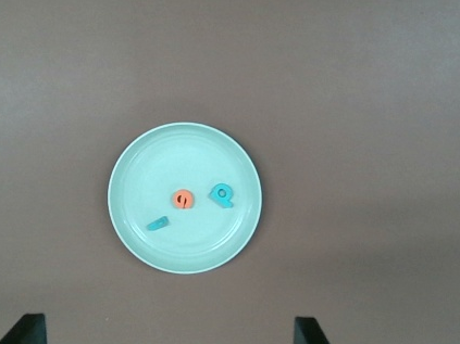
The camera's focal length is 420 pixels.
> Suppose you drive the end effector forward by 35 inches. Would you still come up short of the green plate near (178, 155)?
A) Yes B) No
B) No
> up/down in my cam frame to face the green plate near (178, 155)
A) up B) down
A) up
